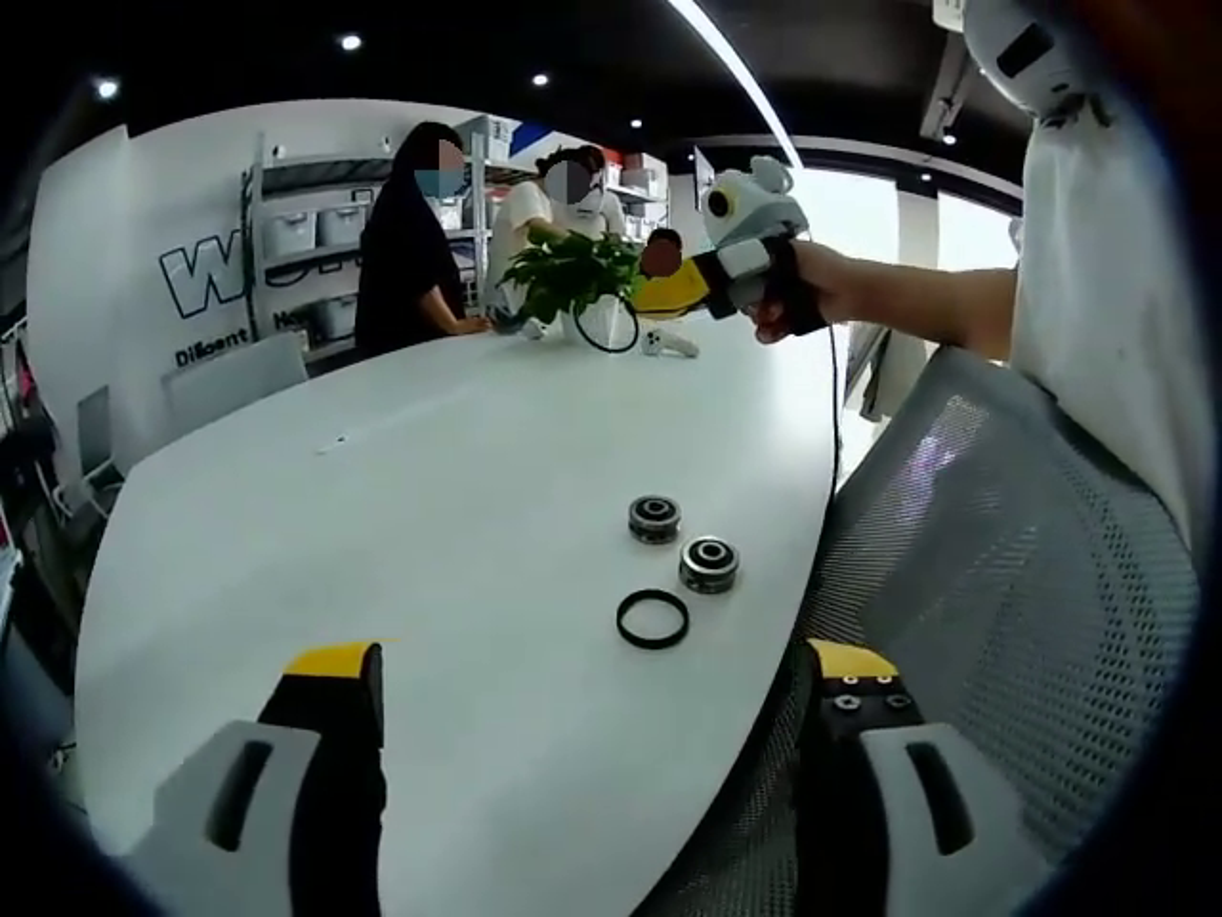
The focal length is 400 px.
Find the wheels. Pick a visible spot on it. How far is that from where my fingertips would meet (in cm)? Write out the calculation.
Where the fingertips would meet: pixel (614, 655), depth ≈ 11.6 cm
Wheels: pixel (655, 518), depth ≈ 30.6 cm
Ahead = object depth - fingertip depth = 30.6 - 11.6 = 19.0 cm
Right of the fingertips ≈ 3.7 cm
Down from the fingertips ≈ -1.9 cm
Total distance = sqrt(ahead^2 + right^2 + down^2) = sqrt(19.0^2 + 3.7^2 + (-1.9)^2) = 19.4 cm
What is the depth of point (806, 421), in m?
0.53
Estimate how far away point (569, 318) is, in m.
0.93
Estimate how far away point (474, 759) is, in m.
0.15
